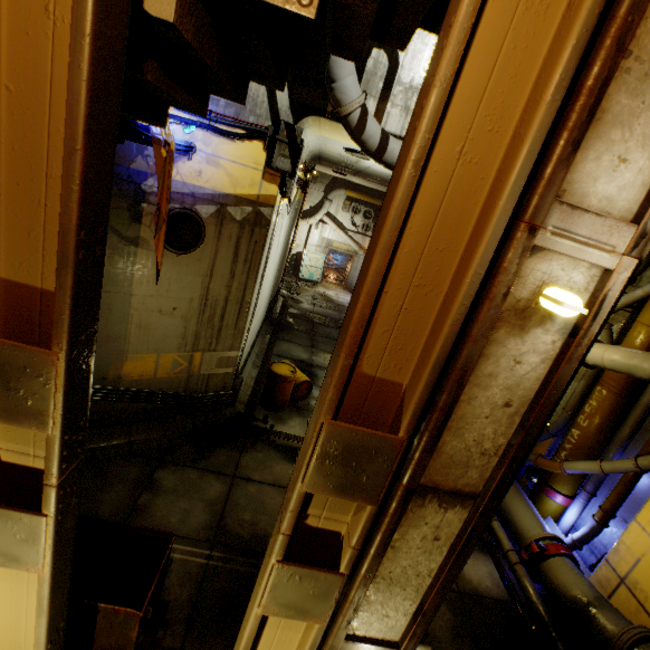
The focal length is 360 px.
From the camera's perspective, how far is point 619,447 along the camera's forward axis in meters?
7.53

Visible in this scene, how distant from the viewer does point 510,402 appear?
192cm

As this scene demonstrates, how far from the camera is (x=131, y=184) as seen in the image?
18.3 feet

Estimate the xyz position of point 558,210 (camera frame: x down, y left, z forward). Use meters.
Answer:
(-0.50, -1.01, 1.53)

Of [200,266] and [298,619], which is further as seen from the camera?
[200,266]

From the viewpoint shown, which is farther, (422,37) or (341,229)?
(341,229)

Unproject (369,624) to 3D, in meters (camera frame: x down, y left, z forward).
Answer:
(2.08, -0.31, 2.53)

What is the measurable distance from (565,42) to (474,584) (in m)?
8.35

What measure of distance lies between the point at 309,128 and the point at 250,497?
7854 mm

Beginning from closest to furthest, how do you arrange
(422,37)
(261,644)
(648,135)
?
(648,135) → (261,644) → (422,37)

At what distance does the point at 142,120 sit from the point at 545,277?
3.68 m

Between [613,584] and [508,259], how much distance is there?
28.9 ft

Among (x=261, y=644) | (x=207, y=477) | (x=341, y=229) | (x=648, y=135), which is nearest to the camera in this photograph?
(x=648, y=135)

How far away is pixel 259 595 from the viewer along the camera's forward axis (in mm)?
2301

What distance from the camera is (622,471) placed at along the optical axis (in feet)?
22.8

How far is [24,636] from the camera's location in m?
2.66

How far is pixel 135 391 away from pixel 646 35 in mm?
7984

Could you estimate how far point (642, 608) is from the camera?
6.36 m

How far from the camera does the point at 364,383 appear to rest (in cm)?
197

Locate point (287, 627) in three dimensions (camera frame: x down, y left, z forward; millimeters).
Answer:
(2201, 273, 2667)

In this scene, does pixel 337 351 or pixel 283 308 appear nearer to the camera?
pixel 337 351

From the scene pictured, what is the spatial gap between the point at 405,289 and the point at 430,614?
220 cm

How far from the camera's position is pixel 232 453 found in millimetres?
8098
